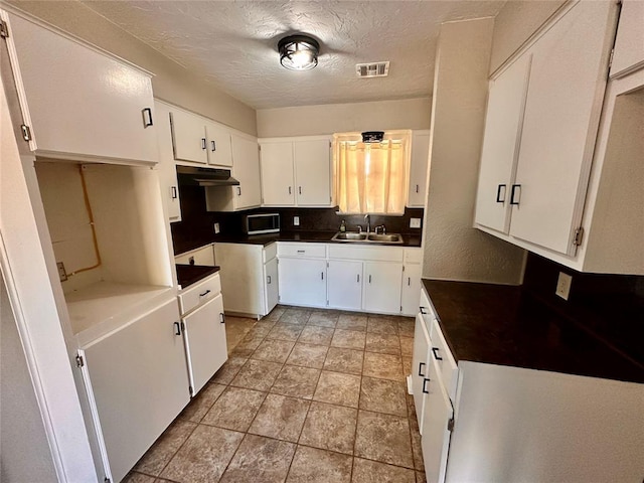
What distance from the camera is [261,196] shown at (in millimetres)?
3436

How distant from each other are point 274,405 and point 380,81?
2916 mm

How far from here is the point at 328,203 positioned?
3.28 m

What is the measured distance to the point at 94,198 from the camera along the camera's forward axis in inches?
63.4

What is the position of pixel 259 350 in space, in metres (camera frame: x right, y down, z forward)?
(-0.60, 1.05, 2.51)

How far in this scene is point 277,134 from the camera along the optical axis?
131 inches

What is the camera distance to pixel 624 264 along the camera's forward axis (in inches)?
33.3

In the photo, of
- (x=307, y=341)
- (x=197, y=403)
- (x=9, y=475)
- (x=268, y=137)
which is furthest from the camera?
(x=268, y=137)

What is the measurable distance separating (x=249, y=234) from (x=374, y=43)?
2358 mm

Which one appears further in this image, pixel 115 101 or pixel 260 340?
pixel 260 340

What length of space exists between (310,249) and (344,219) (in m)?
0.70

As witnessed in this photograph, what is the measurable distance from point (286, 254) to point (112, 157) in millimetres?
2134

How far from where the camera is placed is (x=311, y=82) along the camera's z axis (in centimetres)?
247

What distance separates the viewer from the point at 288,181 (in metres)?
3.33

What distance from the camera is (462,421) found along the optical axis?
997 mm

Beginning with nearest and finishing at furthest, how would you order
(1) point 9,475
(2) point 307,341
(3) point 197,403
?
(1) point 9,475, (3) point 197,403, (2) point 307,341

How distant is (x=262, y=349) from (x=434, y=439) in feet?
5.63

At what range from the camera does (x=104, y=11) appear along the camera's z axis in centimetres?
148

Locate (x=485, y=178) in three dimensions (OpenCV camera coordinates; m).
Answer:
(0.97, -0.37, 1.55)

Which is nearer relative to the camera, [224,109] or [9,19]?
[9,19]

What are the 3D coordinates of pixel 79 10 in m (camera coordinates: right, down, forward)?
(-1.31, -1.25, 1.41)

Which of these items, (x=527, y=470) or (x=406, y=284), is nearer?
(x=527, y=470)

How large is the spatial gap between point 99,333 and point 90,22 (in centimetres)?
170
